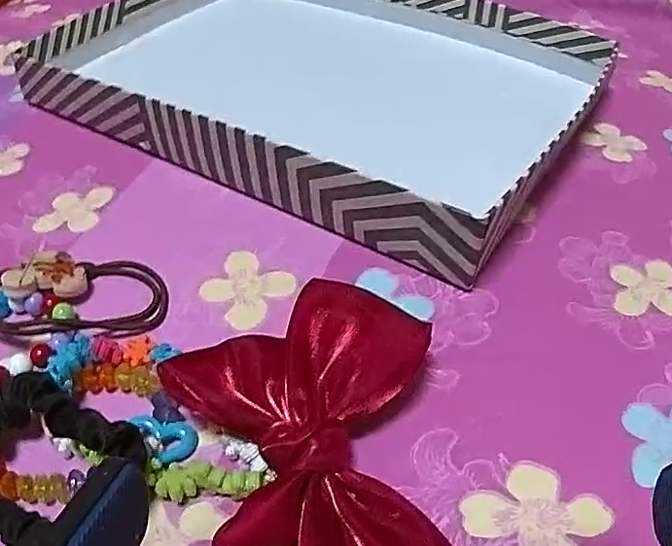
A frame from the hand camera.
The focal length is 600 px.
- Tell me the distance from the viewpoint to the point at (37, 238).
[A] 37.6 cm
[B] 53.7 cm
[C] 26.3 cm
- [C] 26.3 cm
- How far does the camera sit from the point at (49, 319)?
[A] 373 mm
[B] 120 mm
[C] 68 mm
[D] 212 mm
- [D] 212 mm
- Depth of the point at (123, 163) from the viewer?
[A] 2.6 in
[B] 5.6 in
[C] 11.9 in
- [C] 11.9 in
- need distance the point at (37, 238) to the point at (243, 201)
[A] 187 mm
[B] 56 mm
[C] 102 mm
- [C] 102 mm
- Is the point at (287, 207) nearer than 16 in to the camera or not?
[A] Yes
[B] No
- [A] Yes
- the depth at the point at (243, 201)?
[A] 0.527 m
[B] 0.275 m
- [B] 0.275 m
